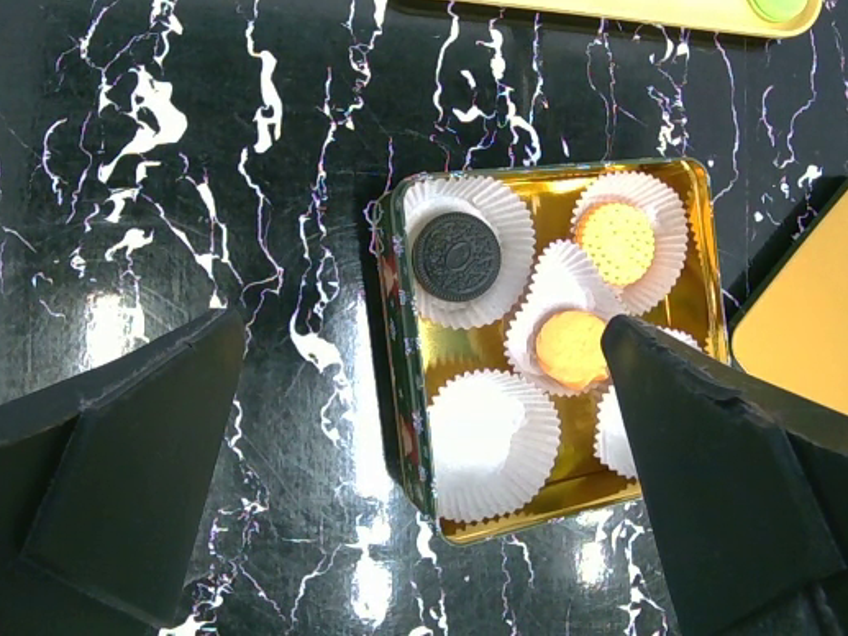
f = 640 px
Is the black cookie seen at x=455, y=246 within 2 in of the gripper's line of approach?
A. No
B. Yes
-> A. No
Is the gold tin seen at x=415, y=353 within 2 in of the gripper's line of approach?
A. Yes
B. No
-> B. No
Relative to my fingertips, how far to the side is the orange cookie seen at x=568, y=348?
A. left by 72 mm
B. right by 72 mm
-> B. right by 72 mm
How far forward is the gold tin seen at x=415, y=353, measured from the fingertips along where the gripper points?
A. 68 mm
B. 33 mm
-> A. 68 mm
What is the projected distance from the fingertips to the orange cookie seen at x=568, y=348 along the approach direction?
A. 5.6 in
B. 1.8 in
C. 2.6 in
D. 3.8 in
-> D. 3.8 in
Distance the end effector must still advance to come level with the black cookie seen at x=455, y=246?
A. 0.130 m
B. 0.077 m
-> A. 0.130 m
